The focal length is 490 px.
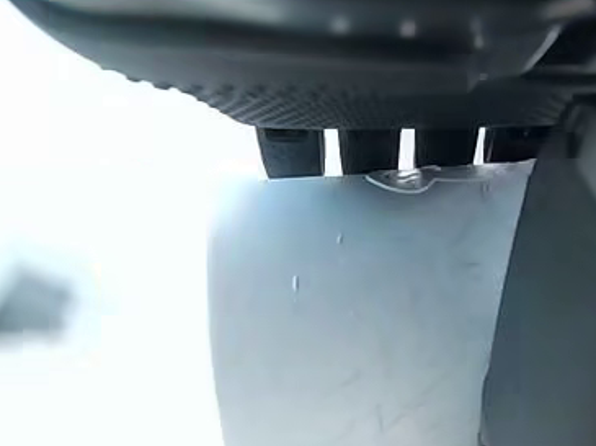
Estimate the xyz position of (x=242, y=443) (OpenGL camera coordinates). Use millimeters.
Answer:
(-9, -36, -80)

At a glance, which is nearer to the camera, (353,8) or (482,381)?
(353,8)

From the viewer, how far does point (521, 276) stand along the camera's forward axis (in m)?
0.061

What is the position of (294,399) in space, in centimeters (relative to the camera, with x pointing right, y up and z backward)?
(-0.1, -2.9, -7.9)

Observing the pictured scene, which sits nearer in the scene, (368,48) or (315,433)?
(368,48)

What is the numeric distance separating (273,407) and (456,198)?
0.158 feet

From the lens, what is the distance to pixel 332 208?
0.090 metres

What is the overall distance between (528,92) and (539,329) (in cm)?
2.9

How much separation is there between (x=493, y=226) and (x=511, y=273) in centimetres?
1.9

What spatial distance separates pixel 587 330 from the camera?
0.160 ft

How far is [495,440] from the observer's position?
0.222 ft

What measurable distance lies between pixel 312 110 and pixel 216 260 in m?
0.032

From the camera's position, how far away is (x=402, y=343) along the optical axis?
0.076 metres

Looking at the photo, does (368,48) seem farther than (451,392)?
No

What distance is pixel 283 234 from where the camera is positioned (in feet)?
0.289

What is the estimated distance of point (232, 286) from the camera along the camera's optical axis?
8.5 centimetres

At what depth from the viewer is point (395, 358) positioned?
0.076 metres

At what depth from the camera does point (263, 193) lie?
0.094 m

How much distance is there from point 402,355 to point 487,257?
0.072 feet

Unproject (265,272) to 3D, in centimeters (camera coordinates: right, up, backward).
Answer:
(-0.5, -0.8, -8.5)
